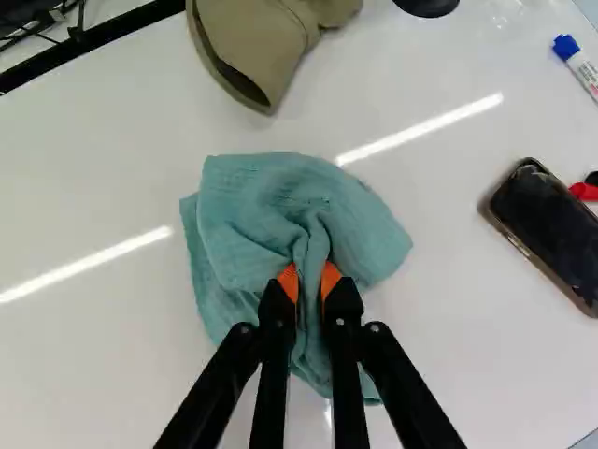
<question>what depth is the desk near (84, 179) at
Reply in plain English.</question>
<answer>0.232 m, roughly.</answer>
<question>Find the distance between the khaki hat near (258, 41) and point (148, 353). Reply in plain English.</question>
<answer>It's about 0.317 m.</answer>
